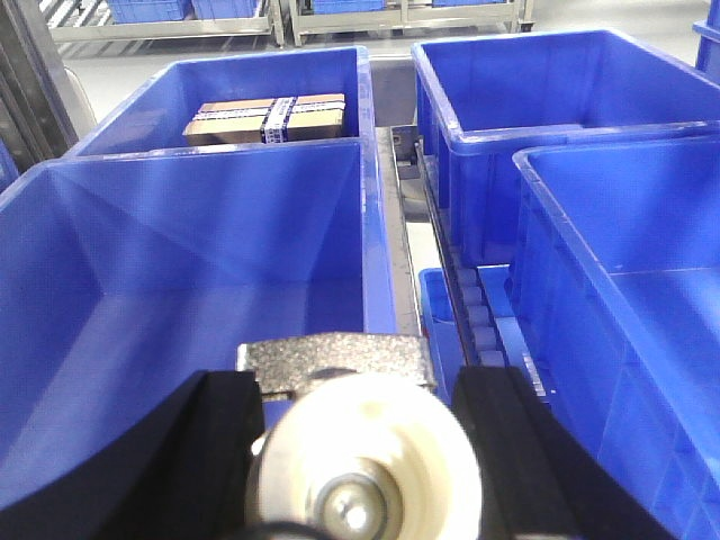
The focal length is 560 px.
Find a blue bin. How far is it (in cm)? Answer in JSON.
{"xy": [68, 225], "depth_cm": 58.4}
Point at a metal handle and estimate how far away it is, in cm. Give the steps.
Location: (332, 360)
Opposite edges: (252, 371), (428, 355)
Apparent size = √((428 − 252)² + (371 − 355)²) = 177 px
Actual size ≈ 3.5 cm
Distance from the camera = focal length × actual size ÷ apparent size = 560 × 3.5 ÷ 177 = 11.1 cm
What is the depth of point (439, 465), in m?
0.087
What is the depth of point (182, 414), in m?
0.094
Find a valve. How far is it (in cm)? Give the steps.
Location: (366, 461)
Opposite edges: (255, 456), (475, 456)
Apparent size = 475 − 255 = 220 px
Actual size ≈ 3.5 cm
Distance from the camera = focal length × actual size ÷ apparent size = 560 × 3.5 ÷ 220 = 8.9 cm
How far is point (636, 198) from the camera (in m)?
0.560
